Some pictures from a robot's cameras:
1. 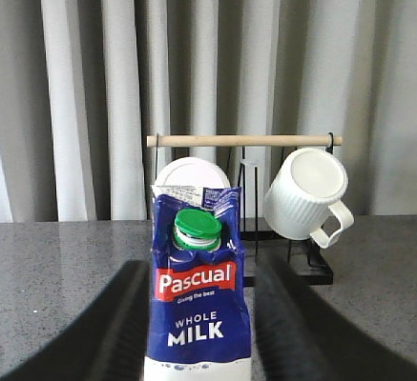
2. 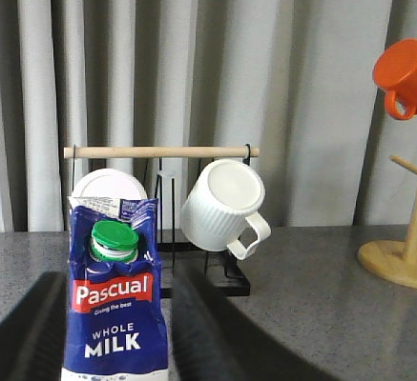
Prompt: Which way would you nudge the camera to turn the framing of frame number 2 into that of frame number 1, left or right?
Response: left

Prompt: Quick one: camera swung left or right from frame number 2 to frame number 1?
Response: left

